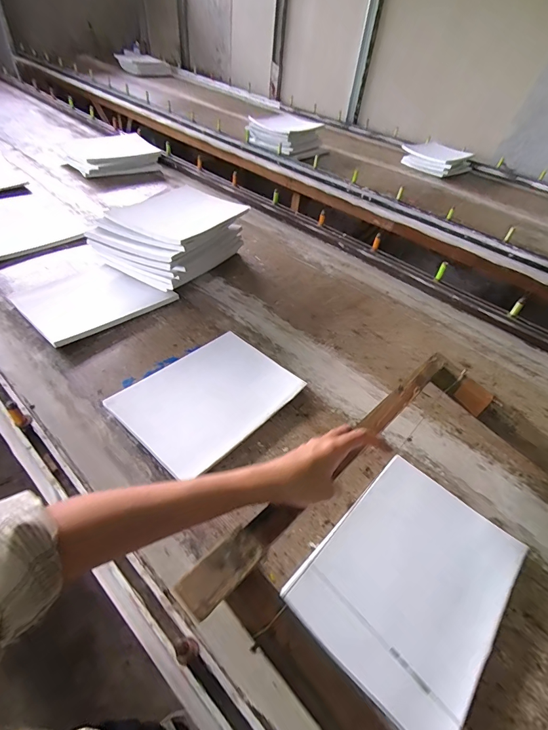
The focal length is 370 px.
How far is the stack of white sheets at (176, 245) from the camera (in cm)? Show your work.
Endpoints: (100, 256), (248, 206)
Physical span ≈ 37.5 cm
Span in the image = √((248 − 100)² + (256 − 206)²) = 156 px
Distance = focal length × physical span ÷ span in the image = 370 × 37.5 ÷ 156 = 88.9 cm
